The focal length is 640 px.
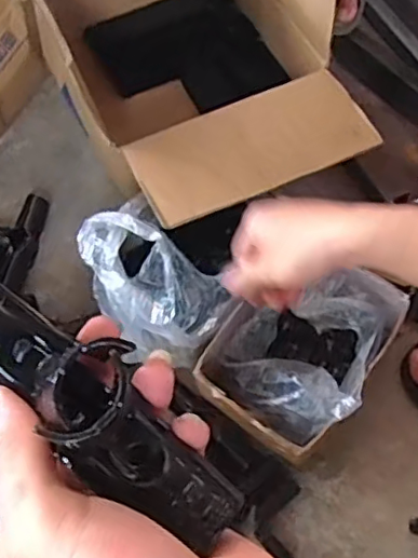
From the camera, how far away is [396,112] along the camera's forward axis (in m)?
0.879

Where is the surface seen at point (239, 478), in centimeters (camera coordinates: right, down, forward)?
(3.2, 20.4, 67.1)

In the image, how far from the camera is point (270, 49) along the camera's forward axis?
89.3 centimetres

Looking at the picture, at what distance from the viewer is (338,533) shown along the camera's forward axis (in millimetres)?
670

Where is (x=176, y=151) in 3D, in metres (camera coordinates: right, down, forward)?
(-0.036, -0.142, 0.701)

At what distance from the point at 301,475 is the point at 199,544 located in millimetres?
497

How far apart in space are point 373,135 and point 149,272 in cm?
28.6

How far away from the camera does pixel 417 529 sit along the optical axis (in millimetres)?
653

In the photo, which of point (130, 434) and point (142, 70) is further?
point (142, 70)

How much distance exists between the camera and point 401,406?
72.1cm

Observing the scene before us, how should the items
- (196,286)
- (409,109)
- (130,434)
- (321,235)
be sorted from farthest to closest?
(409,109) → (196,286) → (321,235) → (130,434)

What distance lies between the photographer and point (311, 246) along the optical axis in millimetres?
456

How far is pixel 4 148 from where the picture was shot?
915 mm

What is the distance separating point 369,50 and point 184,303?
0.494 meters

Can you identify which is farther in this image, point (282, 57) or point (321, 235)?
point (282, 57)

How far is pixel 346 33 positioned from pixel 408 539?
2.153 ft

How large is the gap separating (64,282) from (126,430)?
59.1cm

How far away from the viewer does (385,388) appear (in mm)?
733

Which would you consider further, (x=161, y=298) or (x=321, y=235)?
(x=161, y=298)

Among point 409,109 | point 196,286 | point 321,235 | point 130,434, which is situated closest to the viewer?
point 130,434

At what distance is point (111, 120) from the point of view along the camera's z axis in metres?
0.897

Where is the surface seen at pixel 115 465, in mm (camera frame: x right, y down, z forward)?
(-34, 67, 237)

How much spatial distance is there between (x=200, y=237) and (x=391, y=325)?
259 mm
